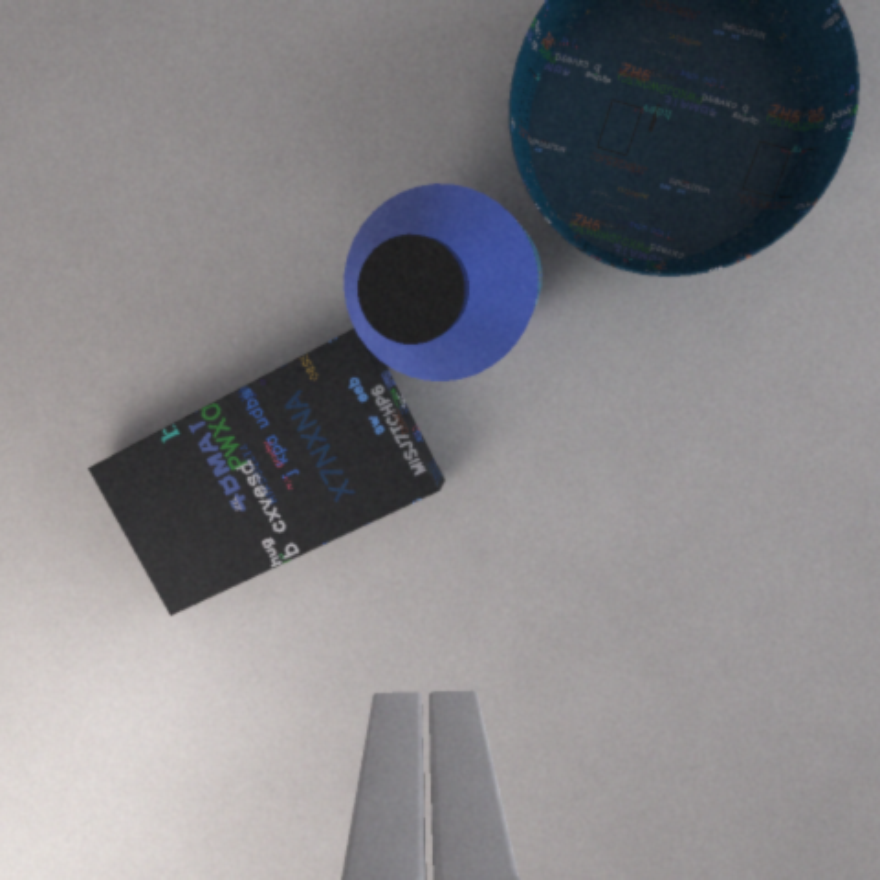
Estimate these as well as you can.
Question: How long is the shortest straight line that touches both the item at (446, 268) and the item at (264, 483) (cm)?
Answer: 2.7

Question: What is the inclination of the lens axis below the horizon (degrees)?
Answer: 77

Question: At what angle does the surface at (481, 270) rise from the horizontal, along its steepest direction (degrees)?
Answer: 63

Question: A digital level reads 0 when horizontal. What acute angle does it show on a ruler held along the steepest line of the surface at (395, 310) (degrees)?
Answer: 0

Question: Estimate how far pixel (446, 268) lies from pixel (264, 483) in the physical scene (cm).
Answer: 23.9

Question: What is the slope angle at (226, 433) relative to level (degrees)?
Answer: 0

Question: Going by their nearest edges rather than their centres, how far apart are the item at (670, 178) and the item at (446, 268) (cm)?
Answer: 0.9

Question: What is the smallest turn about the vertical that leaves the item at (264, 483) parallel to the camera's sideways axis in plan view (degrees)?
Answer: 27

